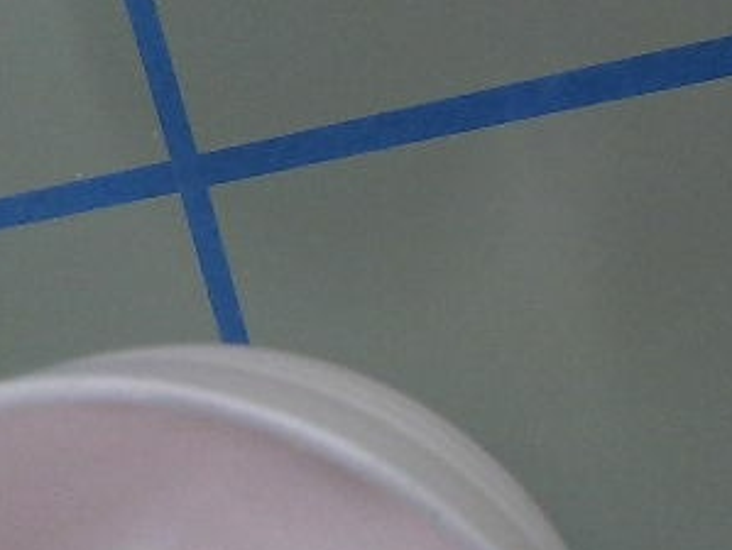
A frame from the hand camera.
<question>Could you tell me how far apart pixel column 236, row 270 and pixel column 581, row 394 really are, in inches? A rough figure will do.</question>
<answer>Roughly 4 in in a straight line.</answer>
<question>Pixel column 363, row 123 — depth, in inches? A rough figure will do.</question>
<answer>Approximately 12 in.</answer>
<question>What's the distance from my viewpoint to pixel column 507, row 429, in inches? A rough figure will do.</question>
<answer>The camera is 13 in from pixel column 507, row 429.</answer>
